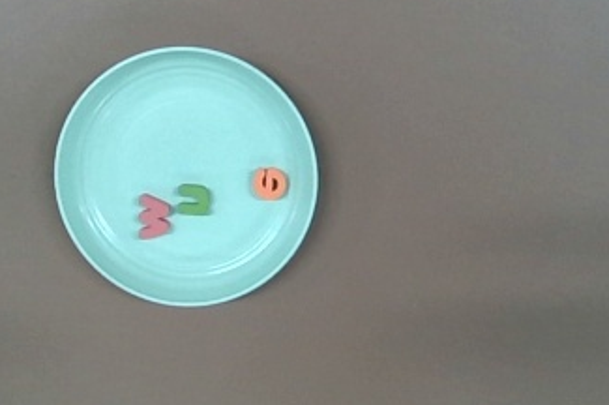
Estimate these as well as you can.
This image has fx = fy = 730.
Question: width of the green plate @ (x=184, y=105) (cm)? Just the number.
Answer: 19.9

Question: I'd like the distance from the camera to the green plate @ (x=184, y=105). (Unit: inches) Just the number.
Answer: 21.8

